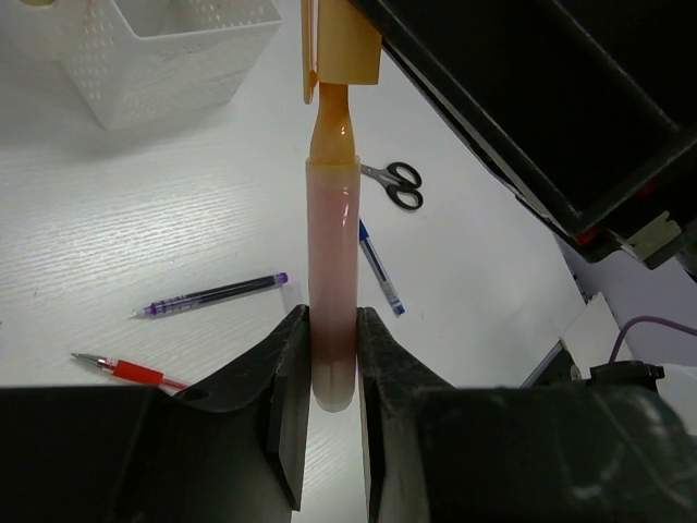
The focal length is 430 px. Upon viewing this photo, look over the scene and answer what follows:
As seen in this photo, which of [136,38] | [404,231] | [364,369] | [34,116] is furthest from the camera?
[404,231]

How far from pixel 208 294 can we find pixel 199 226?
5.7cm

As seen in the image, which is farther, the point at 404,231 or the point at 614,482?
the point at 404,231

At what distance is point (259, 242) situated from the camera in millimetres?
361

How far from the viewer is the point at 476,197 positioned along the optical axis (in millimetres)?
591

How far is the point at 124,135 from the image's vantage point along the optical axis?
31.7cm

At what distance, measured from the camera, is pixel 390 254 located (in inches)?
17.87

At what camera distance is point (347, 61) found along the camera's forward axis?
9.2 centimetres

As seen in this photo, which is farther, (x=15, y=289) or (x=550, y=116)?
(x=15, y=289)

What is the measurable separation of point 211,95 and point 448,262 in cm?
31.2

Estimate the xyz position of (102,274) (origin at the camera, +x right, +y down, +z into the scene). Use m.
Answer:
(-0.165, 0.004, 0.281)

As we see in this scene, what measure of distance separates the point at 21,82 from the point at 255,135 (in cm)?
17.1

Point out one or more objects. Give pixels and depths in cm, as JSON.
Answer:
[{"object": "pink stick", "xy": [332, 229], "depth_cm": 11.1}]

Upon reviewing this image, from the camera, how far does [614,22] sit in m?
0.08

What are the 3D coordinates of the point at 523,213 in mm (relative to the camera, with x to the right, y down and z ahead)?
(267, -85, 660)

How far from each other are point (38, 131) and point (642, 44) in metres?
0.34

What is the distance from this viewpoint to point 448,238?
0.52 m

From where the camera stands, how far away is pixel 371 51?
0.09 metres
